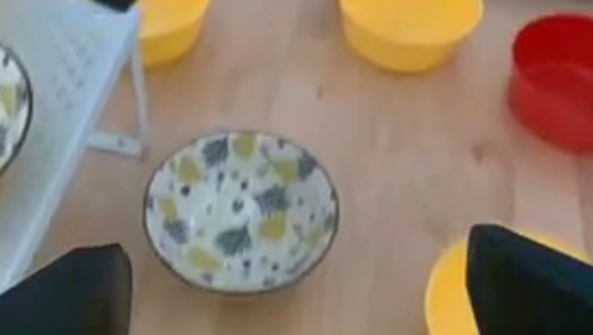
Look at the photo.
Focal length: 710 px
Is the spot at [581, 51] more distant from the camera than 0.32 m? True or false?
true

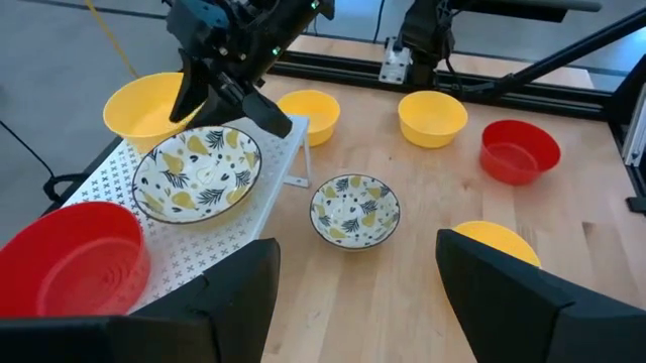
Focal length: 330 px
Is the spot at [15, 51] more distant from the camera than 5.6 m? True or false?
false

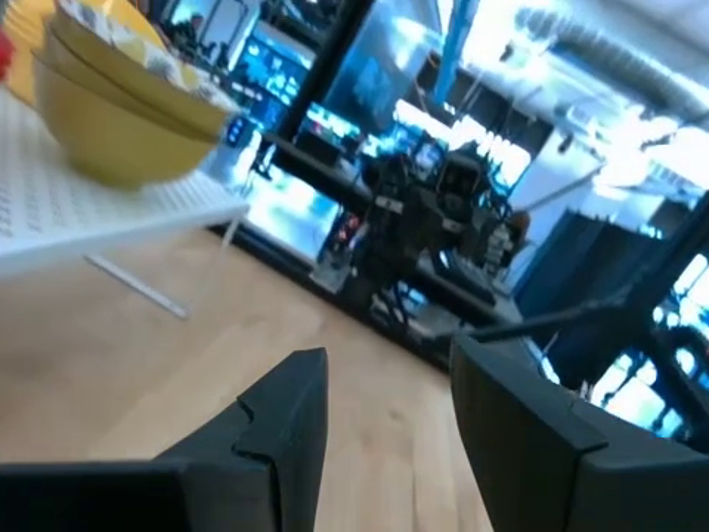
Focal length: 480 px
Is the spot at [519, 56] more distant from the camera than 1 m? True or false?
true

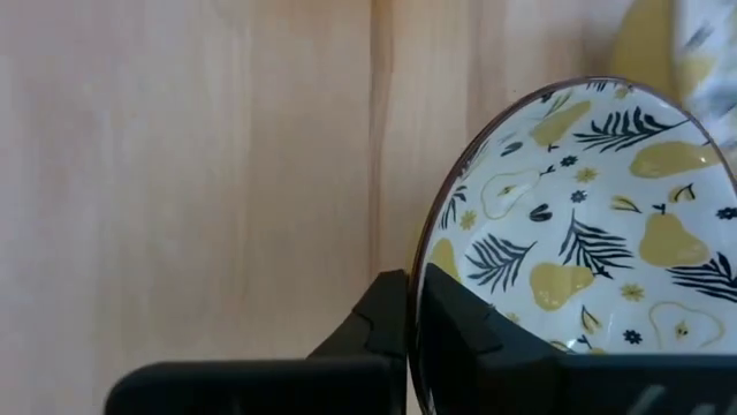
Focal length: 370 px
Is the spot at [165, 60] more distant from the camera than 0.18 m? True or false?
false

